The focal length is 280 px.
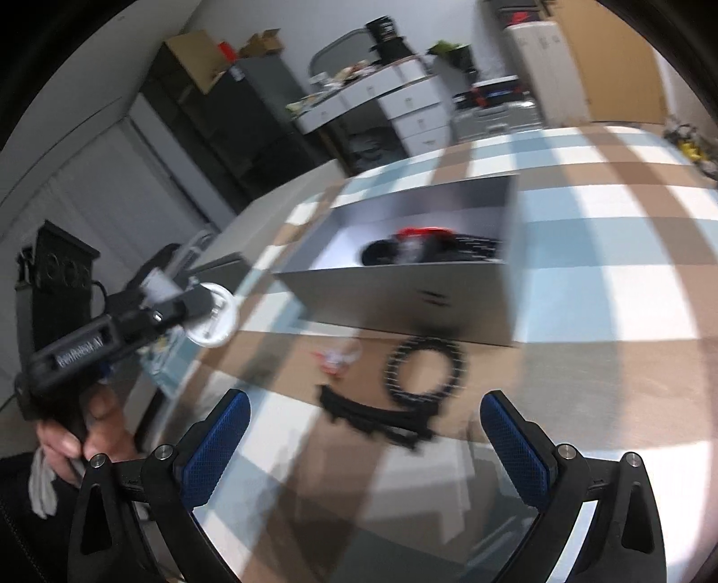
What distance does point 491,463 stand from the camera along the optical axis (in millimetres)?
111

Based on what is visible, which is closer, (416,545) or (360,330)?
(416,545)

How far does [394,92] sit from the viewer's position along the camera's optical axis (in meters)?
1.215

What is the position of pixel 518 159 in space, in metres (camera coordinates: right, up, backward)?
(0.203, 0.205, -0.290)

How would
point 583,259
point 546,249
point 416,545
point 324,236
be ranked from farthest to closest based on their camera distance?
1. point 324,236
2. point 546,249
3. point 583,259
4. point 416,545

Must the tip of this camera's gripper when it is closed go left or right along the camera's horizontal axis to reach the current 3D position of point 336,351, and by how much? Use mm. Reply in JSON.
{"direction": "left", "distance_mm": 26}

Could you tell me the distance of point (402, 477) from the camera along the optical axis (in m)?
0.128

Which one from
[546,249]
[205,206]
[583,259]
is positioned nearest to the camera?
[583,259]

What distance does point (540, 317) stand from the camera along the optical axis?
148mm

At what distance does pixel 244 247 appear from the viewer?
18.16 inches

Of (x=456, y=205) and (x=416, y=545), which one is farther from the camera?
(x=456, y=205)

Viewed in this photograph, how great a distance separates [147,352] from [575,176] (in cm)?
138.2

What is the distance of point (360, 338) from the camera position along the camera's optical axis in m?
0.217

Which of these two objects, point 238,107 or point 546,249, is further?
point 238,107

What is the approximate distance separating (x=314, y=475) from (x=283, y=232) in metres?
0.455

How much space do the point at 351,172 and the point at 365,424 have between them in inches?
83.37

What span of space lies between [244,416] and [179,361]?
33.60 inches

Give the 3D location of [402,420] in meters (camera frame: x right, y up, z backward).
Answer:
(0.019, -0.059, -0.142)

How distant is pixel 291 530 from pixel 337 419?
8.4cm

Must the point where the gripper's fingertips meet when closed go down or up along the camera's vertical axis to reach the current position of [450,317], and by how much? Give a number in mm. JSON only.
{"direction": "up", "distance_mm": 33}

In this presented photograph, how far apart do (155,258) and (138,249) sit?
2.880 ft

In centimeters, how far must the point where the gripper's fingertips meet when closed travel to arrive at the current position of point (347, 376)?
7.0

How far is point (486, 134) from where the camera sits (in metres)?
1.045

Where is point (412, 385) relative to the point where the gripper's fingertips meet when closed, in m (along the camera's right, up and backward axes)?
(0.027, -0.009, -0.036)

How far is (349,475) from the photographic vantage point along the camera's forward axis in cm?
14.2

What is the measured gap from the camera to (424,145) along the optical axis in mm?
1454

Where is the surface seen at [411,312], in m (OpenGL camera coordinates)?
(0.027, 0.000, -0.170)
